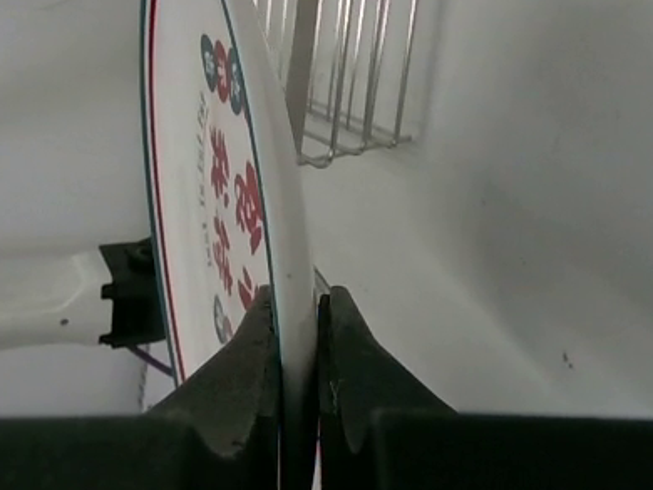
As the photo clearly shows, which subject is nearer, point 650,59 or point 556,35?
point 650,59

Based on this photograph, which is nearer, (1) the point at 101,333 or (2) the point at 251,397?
(2) the point at 251,397

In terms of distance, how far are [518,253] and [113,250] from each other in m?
0.327

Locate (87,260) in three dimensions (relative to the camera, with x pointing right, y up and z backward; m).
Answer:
(-0.192, -0.013, -0.522)

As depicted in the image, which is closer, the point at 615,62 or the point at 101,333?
the point at 615,62

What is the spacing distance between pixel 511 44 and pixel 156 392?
0.803 metres

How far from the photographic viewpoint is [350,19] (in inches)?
18.74

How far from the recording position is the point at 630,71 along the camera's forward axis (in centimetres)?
29.3

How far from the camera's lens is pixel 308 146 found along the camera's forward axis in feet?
1.813

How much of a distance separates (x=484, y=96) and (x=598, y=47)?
0.078 m

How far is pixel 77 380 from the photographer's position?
983 millimetres

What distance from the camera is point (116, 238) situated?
93.1cm

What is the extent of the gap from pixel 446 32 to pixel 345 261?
0.200 meters

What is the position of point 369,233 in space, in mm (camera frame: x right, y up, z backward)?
(30, 8, -490)

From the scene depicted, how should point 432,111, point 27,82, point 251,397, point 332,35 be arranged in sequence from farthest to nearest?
1. point 27,82
2. point 332,35
3. point 432,111
4. point 251,397

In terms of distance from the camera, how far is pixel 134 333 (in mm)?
533

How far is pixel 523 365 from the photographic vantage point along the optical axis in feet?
1.210

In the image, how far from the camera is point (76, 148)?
836 millimetres

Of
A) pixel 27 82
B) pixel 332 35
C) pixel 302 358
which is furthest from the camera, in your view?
pixel 27 82

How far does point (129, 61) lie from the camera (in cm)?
80.5

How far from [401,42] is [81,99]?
51.9 centimetres

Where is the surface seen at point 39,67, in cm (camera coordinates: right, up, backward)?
(-34.4, 21.0, -75.8)

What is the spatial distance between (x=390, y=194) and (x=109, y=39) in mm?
491
